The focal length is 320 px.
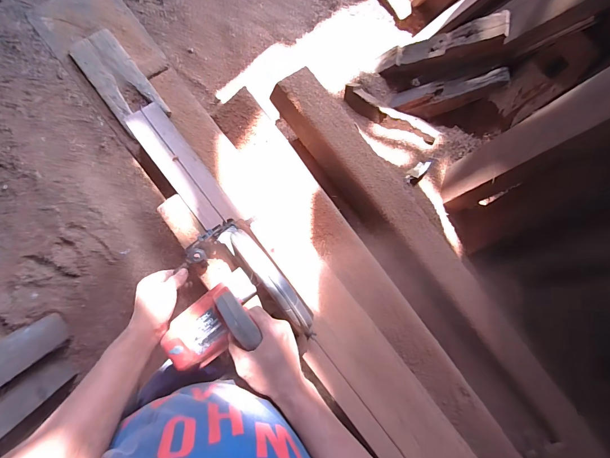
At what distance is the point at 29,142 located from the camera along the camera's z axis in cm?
127.1

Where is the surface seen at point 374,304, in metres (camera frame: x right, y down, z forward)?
(0.172, 0.187, 0.804)

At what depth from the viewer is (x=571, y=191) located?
99.3 cm

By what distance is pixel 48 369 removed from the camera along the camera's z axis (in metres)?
1.13

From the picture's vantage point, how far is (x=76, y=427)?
1.200 feet

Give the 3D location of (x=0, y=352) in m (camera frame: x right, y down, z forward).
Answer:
(-0.978, 0.394, 0.986)

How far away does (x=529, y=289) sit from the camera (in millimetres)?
1189

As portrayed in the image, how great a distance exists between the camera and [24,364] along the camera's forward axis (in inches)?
41.23

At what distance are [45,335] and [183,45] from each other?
1304 mm

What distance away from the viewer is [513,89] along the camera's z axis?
979 millimetres

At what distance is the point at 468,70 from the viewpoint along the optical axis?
99.9cm

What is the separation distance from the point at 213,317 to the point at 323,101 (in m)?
0.60

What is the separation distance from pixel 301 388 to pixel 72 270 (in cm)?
120.4

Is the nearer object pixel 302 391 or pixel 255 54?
pixel 302 391

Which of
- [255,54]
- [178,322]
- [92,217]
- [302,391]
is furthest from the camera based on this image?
[255,54]

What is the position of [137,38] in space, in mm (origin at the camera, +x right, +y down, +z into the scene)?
(-405, -461, 732)

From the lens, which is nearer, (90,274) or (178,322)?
(178,322)

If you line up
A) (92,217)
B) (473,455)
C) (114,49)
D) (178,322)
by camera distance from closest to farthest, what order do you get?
(178,322), (114,49), (473,455), (92,217)

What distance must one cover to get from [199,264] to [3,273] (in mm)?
1199

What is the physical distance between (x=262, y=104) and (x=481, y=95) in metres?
0.76

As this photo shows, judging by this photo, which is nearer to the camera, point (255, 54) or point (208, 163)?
point (208, 163)

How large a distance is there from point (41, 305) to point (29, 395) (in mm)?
342

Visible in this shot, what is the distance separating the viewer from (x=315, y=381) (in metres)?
0.61
